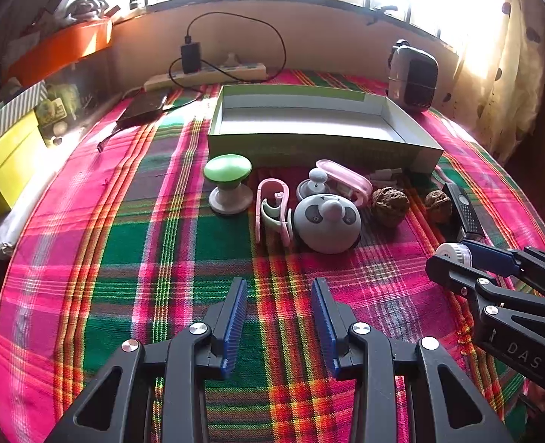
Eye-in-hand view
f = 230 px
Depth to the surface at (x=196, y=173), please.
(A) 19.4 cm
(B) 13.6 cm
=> A
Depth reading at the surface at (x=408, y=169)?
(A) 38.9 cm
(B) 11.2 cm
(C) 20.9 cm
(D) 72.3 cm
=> C
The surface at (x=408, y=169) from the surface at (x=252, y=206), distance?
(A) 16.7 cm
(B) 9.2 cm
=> A
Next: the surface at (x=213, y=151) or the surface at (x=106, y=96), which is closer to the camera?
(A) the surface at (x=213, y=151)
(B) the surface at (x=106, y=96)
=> A
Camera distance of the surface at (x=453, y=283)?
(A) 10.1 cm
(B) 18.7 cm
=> A
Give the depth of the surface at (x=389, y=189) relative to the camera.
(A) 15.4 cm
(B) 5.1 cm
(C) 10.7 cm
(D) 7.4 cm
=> A
